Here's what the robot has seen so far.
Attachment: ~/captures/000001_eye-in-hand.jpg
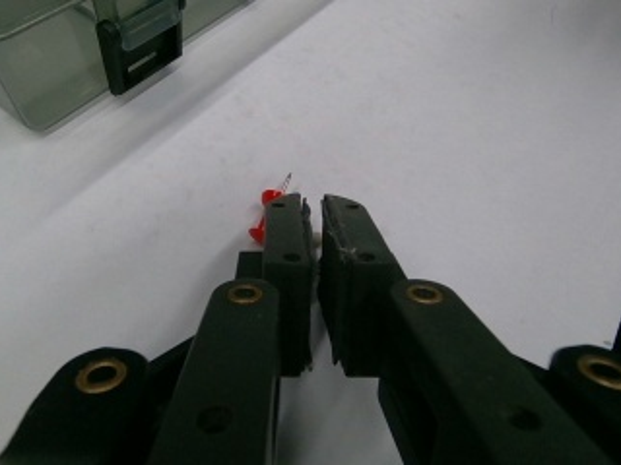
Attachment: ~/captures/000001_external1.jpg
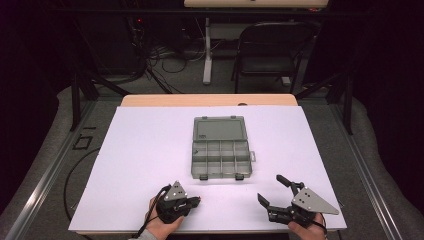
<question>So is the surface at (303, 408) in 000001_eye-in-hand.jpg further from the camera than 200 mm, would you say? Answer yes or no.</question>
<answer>No</answer>
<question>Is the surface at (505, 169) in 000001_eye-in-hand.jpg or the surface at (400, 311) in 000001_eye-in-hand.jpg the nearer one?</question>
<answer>The surface at (400, 311) in 000001_eye-in-hand.jpg</answer>
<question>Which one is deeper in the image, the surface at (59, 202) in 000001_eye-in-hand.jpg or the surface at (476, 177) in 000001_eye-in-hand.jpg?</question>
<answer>The surface at (476, 177) in 000001_eye-in-hand.jpg</answer>
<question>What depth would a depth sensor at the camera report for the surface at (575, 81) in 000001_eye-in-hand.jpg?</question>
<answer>About 179 mm</answer>
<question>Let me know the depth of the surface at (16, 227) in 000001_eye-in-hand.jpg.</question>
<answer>About 102 mm</answer>
